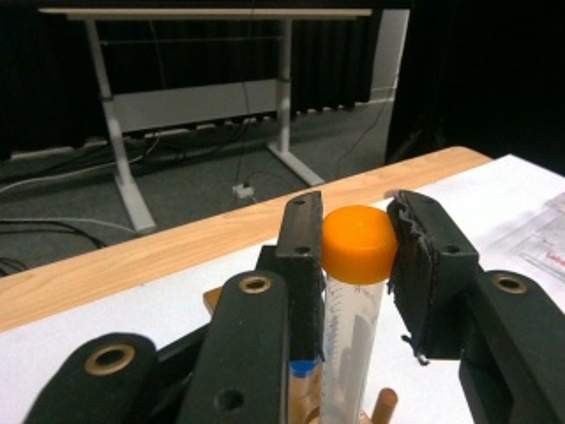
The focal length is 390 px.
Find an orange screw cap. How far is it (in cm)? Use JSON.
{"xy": [357, 244], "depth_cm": 8.6}
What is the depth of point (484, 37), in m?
1.196
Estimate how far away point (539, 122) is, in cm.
107.8
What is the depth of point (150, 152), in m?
1.885
